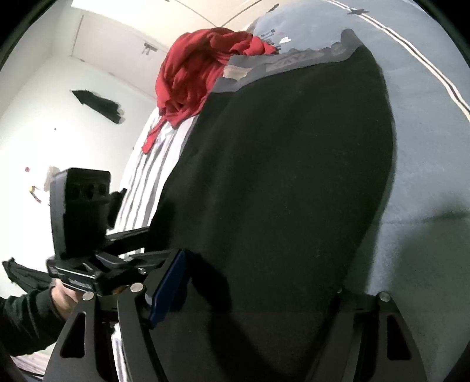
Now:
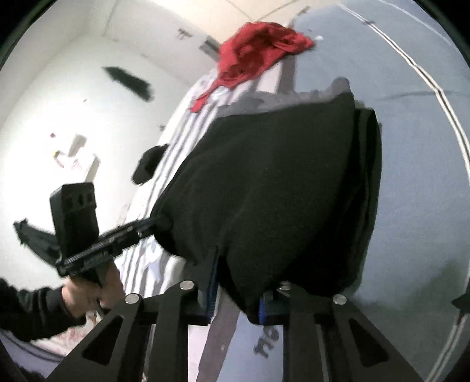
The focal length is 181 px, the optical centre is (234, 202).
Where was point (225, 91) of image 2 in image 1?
[170, 129]
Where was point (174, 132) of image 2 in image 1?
[131, 176]
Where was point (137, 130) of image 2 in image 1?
[109, 155]
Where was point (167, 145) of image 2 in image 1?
[125, 191]
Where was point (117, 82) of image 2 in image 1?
[87, 106]
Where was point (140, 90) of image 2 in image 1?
[110, 111]
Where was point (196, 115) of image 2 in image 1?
[147, 156]
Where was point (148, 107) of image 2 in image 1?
[120, 130]
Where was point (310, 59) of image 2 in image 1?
hidden
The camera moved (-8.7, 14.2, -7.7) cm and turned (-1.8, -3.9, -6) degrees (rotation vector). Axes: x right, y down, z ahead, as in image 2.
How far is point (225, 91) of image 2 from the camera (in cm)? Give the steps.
Match in image 1: (170, 129)
Lens distortion: too large to triangulate
Depth by eye ~ 51.2 cm
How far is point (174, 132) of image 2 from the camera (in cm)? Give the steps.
Match in image 1: (131, 176)
Lens distortion: too large to triangulate
Depth by eye ~ 75.8 cm
